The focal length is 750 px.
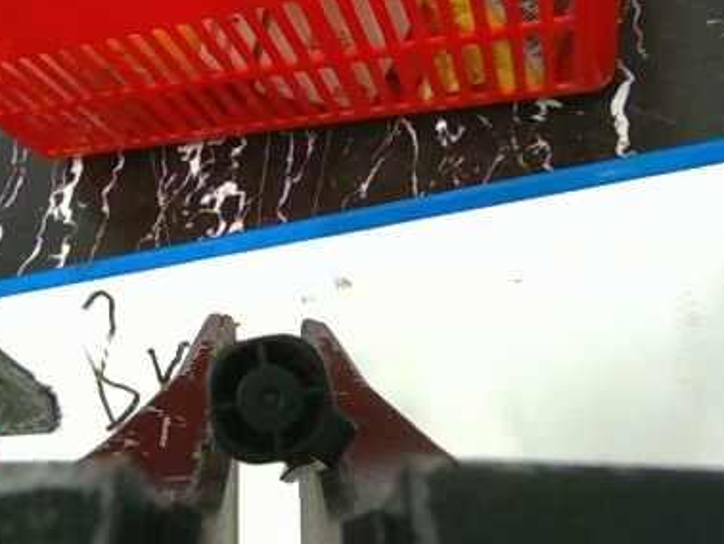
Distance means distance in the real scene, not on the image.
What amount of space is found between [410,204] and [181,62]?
0.803ft

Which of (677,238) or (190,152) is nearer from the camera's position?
(677,238)

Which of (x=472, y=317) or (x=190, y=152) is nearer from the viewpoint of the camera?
(x=472, y=317)

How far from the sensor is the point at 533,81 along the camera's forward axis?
15.35 inches

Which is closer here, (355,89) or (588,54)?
(588,54)

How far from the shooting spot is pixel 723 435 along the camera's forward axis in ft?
0.666

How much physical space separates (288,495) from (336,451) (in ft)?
0.494

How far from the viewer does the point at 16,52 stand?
0.397 m

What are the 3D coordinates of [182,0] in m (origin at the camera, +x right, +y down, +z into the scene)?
(-0.086, -0.131, 0.350)

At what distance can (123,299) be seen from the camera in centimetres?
22.6

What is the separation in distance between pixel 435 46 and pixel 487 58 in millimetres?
26

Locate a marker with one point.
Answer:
(274, 407)

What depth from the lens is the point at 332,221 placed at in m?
0.206

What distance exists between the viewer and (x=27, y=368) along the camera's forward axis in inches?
9.39

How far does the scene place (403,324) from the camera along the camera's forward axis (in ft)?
0.692

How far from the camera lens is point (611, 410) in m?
0.206

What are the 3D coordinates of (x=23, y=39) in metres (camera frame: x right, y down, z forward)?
(-0.183, -0.126, 0.386)

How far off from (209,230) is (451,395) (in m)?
0.263
